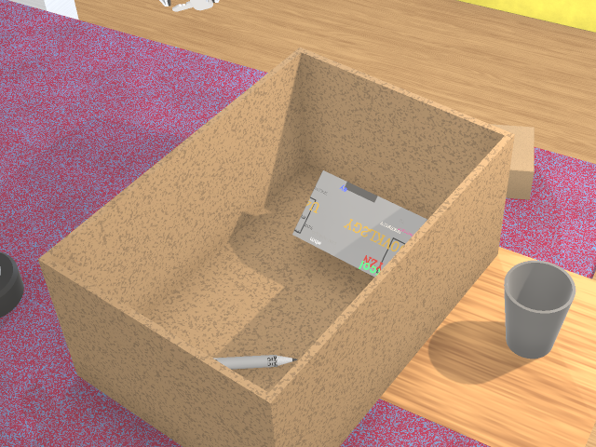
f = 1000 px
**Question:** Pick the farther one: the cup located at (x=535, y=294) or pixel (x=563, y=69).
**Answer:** Pixel (x=563, y=69).

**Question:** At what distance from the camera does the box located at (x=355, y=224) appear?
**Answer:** Approx. 1.017 metres.

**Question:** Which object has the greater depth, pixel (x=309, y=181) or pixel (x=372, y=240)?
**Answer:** Pixel (x=309, y=181).

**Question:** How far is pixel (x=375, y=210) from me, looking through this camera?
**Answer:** Approx. 1.010 metres.

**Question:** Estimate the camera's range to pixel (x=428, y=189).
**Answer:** Approx. 1.076 metres.

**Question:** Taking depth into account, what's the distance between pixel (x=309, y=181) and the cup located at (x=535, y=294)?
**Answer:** Approx. 0.314 metres.

